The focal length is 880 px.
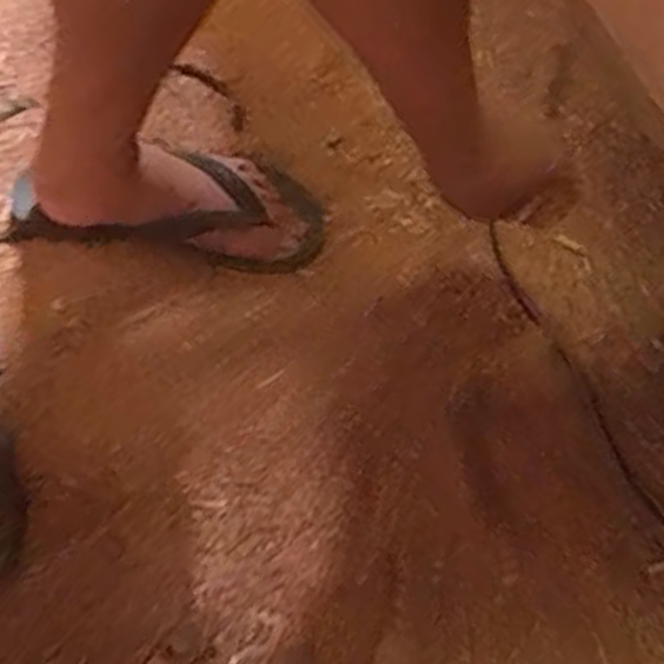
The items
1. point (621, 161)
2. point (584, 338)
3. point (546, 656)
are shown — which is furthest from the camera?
point (621, 161)

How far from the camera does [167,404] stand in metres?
0.719

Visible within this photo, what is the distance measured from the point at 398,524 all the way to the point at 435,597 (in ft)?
0.192

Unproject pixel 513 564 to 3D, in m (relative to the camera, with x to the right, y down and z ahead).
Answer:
(0.131, 0.168, 0.631)

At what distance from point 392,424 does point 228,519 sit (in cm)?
14.8

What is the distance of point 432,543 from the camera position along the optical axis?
2.113 ft

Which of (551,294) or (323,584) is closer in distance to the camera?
(323,584)

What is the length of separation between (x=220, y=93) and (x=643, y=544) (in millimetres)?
579

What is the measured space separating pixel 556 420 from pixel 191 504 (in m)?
0.292

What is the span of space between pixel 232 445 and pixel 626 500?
0.301 m

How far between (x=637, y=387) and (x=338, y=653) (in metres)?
0.312

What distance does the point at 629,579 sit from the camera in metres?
0.611

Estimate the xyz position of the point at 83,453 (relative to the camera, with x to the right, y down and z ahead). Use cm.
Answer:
(-19.7, 9.6, 70.5)

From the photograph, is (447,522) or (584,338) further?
(584,338)

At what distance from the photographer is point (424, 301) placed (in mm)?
775

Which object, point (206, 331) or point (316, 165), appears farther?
point (316, 165)

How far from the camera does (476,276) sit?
30.81 inches

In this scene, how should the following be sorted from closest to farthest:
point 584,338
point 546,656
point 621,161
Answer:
1. point 546,656
2. point 584,338
3. point 621,161

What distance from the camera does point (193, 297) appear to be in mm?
762

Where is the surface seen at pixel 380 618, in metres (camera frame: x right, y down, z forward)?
(0.035, 0.202, 0.621)

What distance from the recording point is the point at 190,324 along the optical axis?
2.460 feet

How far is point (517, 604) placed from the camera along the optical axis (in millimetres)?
619

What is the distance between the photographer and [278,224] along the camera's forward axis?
0.787 m
